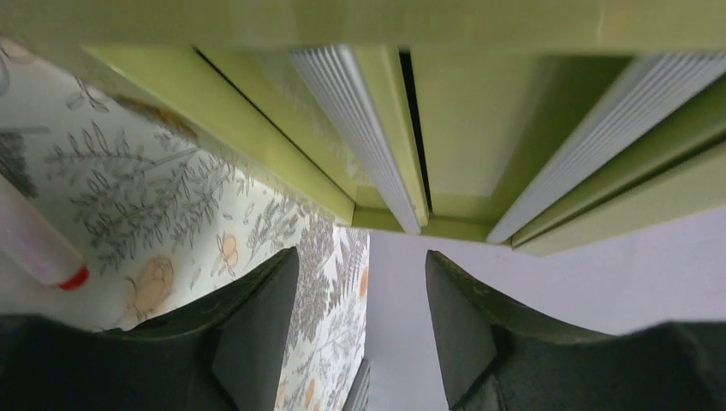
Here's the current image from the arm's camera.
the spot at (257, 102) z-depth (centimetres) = 13
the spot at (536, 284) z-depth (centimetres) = 47
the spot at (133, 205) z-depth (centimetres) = 11
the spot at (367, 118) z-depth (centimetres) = 10
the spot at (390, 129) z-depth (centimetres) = 11
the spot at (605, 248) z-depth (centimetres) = 44
